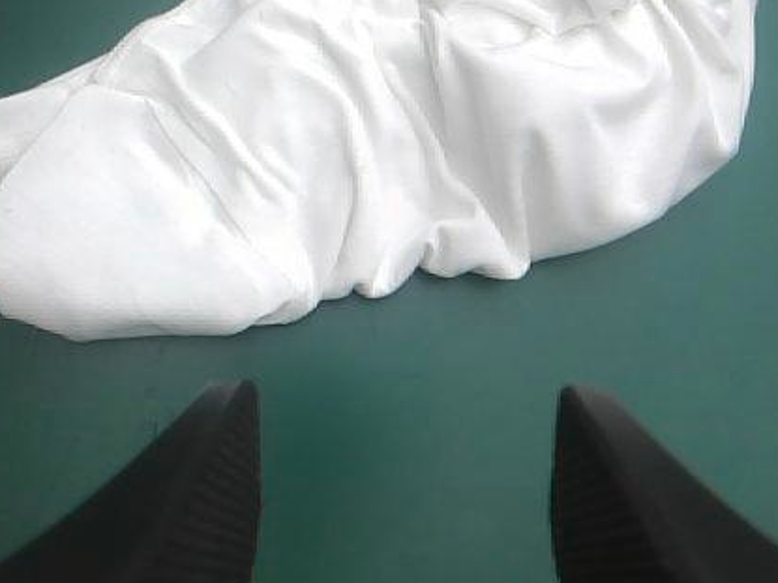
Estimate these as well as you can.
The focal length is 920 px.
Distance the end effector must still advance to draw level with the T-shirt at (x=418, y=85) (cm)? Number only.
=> 23.1
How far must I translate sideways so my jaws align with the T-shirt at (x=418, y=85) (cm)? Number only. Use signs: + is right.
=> 0.6
